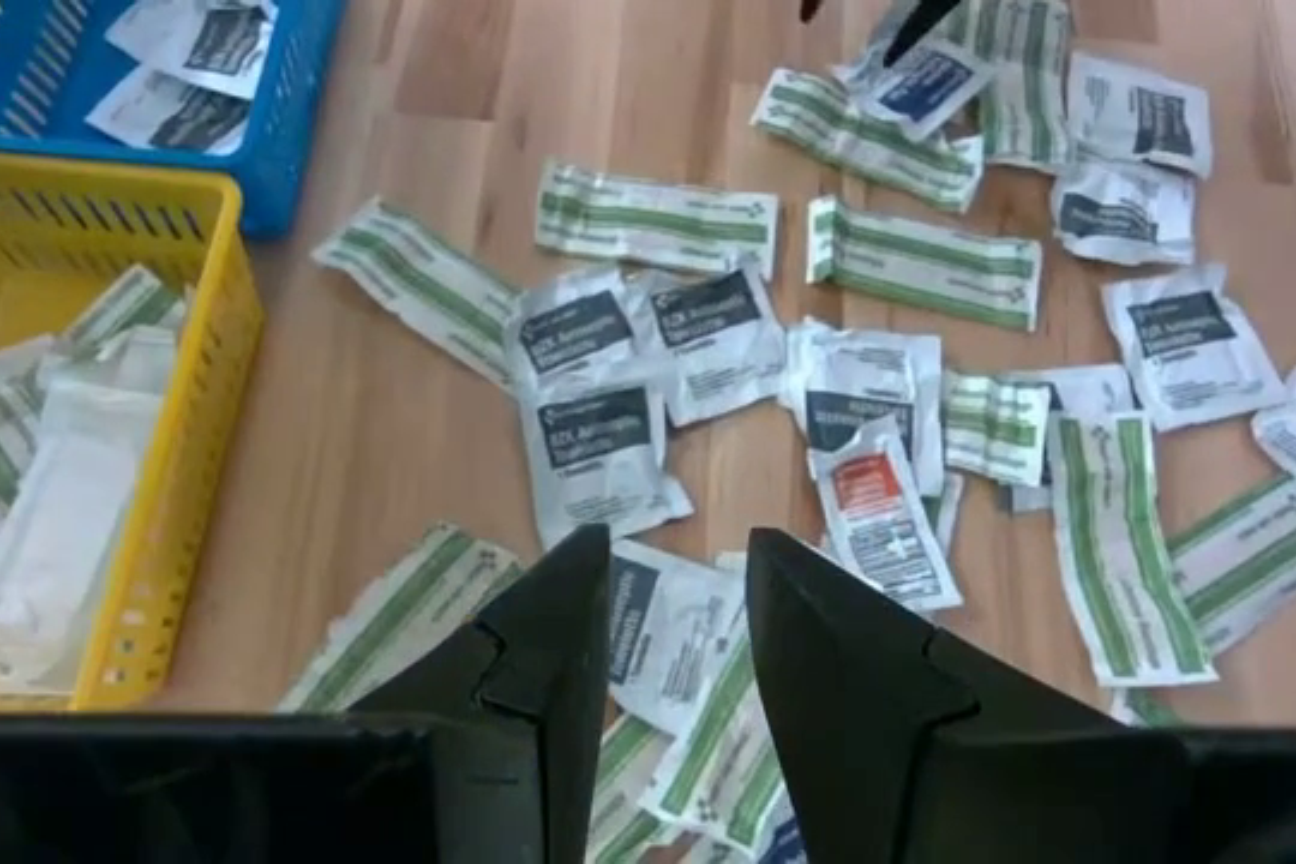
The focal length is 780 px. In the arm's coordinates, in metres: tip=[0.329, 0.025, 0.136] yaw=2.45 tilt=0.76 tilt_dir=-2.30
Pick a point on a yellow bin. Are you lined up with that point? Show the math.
Yellow bin: at (133, 519)
Going straight down, the gripper lands at: (643, 678)
Offset right in the image: about -0.124 m
Offset up in the image: about 0.029 m
Image right, in the arm's axes = (cos(yaw), sin(yaw)) = (cos(2.45), sin(2.45)) = (-0.770, 0.638)
Image up, in the arm's axes = (-sin(yaw), cos(yaw)) = (-0.638, -0.770)
Move = offset right * image right + offset up * image up = -0.124 * (-0.770, 0.638) + 0.029 * (-0.638, -0.770) = (0.077, -0.101) m
New position = tip + move = (0.329, 0.025) + (0.077, -0.101) = (0.406, -0.076) m
Length of the move = sqrt(0.077^2 + (-0.101)^2) = 0.127 m
Lined up (within 0.02 m)? 0.127 >= 0.02, so no
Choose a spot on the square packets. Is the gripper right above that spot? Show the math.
Square packets: at (603, 452)
Going straight down, the gripper lands at: (643, 678)
Offset right in the image: about -0.012 m
Offset up in the image: about 0.068 m
Image right, in the arm's axes = (cos(yaw), sin(yaw)) = (cos(2.45), sin(2.45)) = (-0.770, 0.638)
Image up, in the arm's axes = (-sin(yaw), cos(yaw)) = (-0.638, -0.770)
Move = offset right * image right + offset up * image up = -0.012 * (-0.770, 0.638) + 0.068 * (-0.638, -0.770) = (-0.034, -0.060) m
New position = tip + move = (0.329, 0.025) + (-0.034, -0.060) = (0.295, -0.035) m
Length of the move = sqrt((-0.034)^2 + (-0.060)^2) = 0.069 m
Lined up (within 0.02 m)? 0.069 >= 0.02, so no
